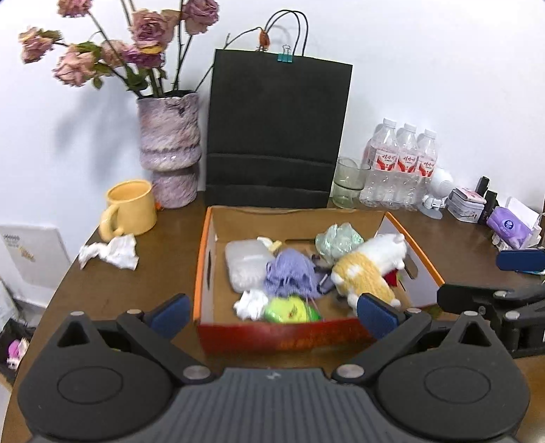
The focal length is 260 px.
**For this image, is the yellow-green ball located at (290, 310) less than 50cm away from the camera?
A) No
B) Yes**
B

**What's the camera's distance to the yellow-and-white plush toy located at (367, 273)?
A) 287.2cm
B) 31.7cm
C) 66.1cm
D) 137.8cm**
B

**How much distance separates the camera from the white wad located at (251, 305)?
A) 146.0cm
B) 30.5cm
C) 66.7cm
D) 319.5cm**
B

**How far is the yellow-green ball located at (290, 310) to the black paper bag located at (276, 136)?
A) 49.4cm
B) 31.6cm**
B

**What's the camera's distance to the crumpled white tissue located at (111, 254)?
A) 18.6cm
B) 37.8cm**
B

